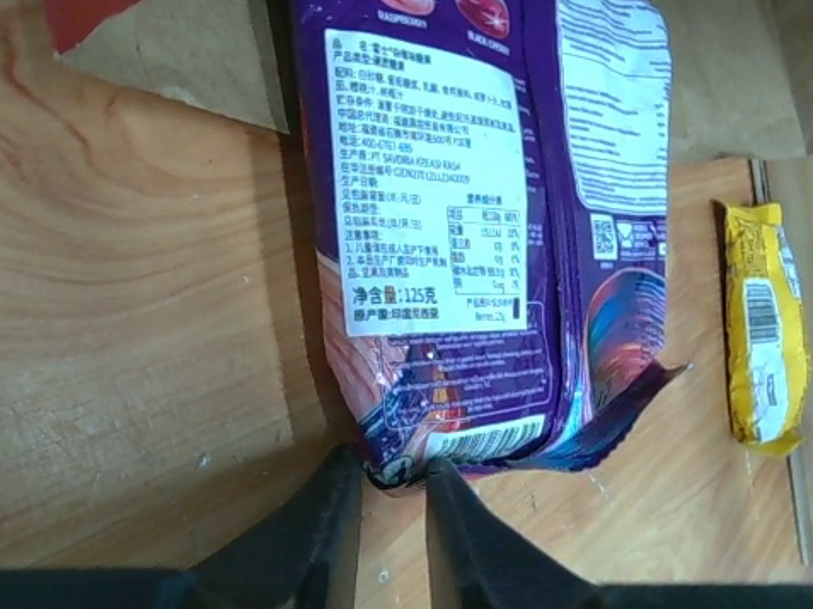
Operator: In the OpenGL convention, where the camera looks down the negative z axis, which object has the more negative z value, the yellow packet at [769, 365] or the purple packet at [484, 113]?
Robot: the yellow packet
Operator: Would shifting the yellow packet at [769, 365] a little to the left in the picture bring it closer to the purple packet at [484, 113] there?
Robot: yes
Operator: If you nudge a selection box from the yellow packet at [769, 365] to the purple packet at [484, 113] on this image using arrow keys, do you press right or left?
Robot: left
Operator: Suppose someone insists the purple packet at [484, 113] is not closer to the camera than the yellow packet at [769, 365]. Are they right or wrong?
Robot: wrong
